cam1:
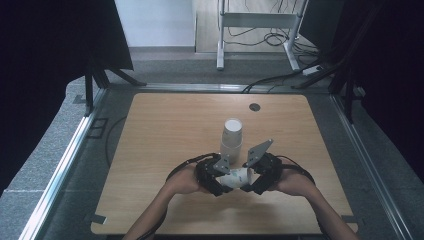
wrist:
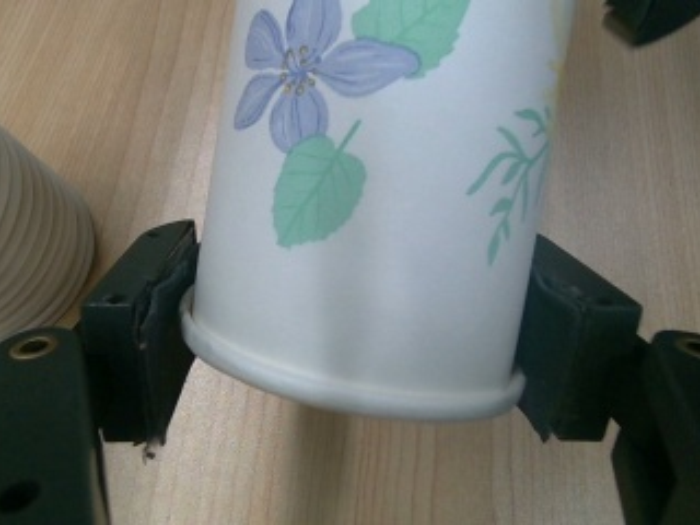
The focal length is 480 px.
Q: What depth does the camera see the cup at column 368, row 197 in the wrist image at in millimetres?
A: approx. 53 millimeters
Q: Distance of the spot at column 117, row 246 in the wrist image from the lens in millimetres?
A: approx. 168 millimeters
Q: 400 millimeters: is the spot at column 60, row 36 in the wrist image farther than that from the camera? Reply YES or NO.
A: NO
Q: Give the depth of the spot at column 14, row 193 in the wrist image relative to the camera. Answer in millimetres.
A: approx. 126 millimeters
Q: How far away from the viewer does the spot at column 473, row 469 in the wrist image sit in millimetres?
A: approx. 147 millimeters
